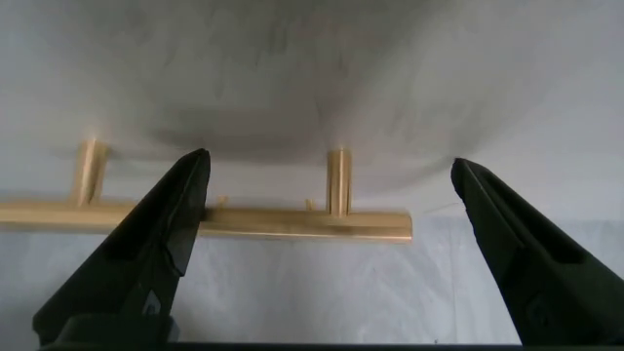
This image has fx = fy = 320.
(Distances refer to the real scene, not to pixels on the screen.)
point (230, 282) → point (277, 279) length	7.0 cm
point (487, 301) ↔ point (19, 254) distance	71.8 cm
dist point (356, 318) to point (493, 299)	22.3 cm
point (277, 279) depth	48.6 cm
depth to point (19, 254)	47.2 cm
